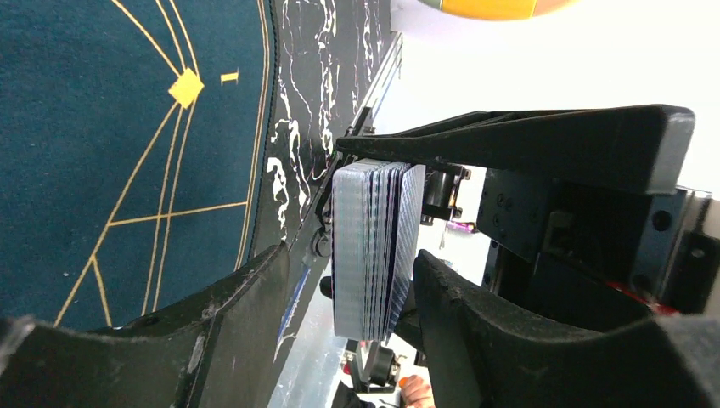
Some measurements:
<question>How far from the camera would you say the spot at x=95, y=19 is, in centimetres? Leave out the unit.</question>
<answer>12.4</answer>
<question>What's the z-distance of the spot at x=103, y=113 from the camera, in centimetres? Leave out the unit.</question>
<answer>13.6</answer>
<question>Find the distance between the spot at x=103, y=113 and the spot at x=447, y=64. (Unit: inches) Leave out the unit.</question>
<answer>24.2</answer>
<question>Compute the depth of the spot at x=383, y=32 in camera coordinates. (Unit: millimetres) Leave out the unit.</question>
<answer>529</answer>
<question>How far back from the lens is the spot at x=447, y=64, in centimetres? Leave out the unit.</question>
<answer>64.8</answer>
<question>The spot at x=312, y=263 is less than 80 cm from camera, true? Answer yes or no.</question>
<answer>yes</answer>
